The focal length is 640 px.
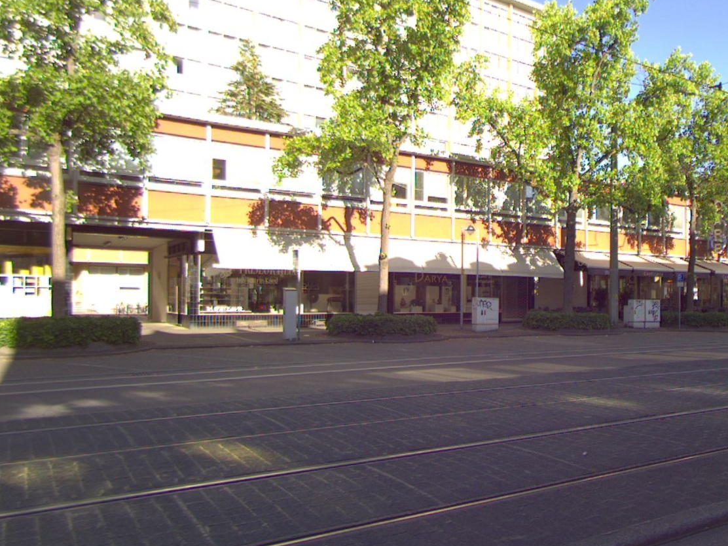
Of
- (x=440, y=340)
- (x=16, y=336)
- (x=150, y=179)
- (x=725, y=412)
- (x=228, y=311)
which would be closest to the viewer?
(x=725, y=412)

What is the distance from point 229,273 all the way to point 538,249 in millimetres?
15523

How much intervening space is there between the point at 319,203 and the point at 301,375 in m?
16.2

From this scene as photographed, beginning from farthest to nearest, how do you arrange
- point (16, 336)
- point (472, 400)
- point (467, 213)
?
point (467, 213), point (16, 336), point (472, 400)

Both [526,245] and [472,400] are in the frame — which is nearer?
[472,400]

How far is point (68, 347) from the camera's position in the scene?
18.0 metres

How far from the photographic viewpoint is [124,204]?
24.8 m

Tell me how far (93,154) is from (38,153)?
161cm

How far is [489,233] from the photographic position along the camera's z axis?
1256 inches

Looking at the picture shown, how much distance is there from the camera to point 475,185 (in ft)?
105

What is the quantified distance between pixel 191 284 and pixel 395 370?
16.5 metres

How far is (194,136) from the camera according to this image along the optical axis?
26051mm

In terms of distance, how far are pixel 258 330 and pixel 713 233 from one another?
34.7 m

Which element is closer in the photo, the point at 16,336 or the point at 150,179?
the point at 16,336

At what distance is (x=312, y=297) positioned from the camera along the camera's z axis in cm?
3077

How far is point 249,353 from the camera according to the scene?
17.8m

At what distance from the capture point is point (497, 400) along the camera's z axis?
8.38 meters

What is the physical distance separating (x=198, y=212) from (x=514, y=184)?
14147 millimetres

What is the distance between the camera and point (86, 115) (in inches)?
749

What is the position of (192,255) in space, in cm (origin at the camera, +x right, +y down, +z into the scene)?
(-684, -67, 2776)

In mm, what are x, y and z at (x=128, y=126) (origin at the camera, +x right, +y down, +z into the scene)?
(-6989, -4251, 21029)

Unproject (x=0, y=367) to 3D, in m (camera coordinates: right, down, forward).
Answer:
(-7.45, 1.91, 14.75)

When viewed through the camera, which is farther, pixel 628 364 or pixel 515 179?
pixel 515 179
